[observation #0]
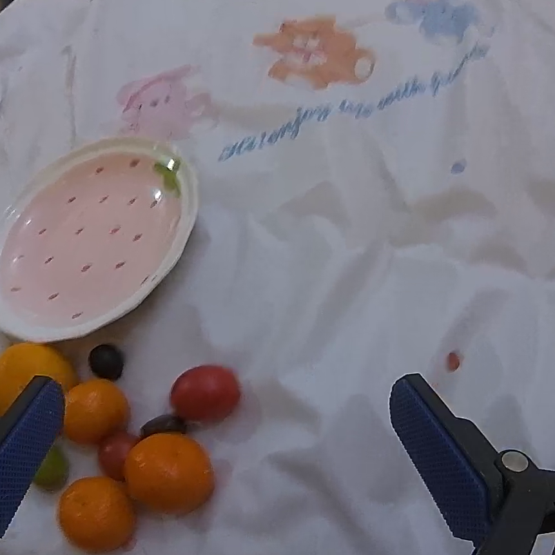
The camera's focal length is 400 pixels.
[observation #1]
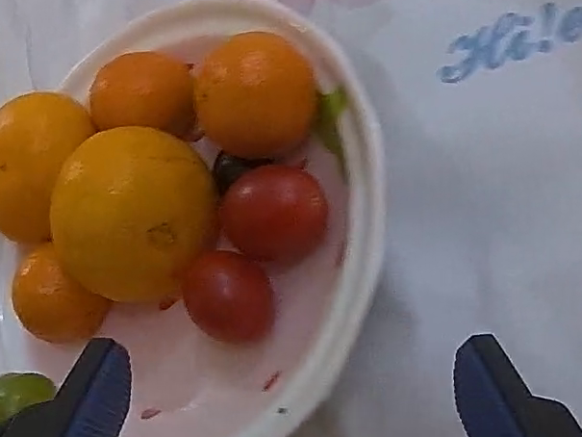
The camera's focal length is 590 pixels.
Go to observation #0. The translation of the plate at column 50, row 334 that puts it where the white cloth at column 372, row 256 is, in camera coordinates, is 204 mm right, 51 mm up and 14 mm back.
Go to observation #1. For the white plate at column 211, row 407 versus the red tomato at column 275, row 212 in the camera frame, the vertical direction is down.
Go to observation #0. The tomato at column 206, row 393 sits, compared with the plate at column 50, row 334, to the right in the photo.
